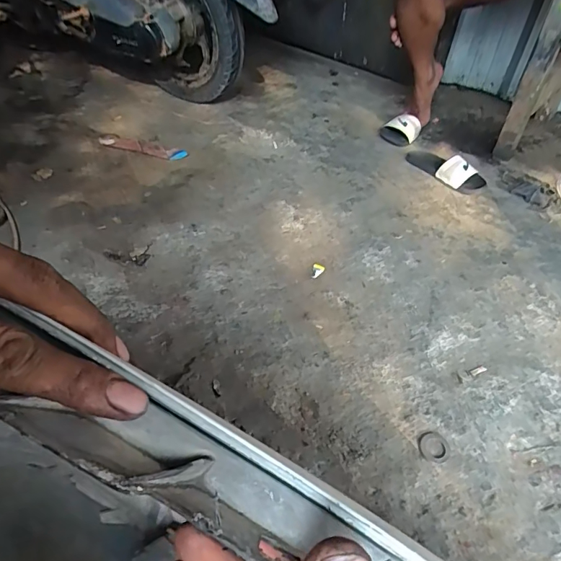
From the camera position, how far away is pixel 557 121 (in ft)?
5.191

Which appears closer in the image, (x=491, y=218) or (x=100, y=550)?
(x=100, y=550)

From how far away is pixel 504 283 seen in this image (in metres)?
0.930

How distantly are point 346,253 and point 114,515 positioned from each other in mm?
715

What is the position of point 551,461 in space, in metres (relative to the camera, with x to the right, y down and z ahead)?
(0.400, 0.268, 0.654)

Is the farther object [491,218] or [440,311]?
[491,218]

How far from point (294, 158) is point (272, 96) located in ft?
1.402

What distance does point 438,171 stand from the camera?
1214mm

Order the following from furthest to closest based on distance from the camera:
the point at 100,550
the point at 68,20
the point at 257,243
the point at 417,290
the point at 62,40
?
the point at 62,40
the point at 68,20
the point at 257,243
the point at 417,290
the point at 100,550

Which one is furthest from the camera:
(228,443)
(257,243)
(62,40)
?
(62,40)

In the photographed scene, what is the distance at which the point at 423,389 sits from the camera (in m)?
0.731

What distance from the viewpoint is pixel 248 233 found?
104.6 cm

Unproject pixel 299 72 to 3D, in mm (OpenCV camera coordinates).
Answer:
(77, -838, 1800)

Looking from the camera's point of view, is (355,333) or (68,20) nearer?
(355,333)

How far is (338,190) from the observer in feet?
3.832

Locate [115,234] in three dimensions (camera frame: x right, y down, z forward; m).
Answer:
(-0.373, -0.103, 1.013)

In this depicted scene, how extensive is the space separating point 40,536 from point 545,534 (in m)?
0.603

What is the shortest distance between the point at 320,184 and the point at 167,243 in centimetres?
44.9

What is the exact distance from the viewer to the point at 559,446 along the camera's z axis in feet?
2.193

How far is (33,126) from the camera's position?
1.389m

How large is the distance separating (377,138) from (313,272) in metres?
0.676

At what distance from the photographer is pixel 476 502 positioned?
1.967ft

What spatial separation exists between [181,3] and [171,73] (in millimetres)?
234
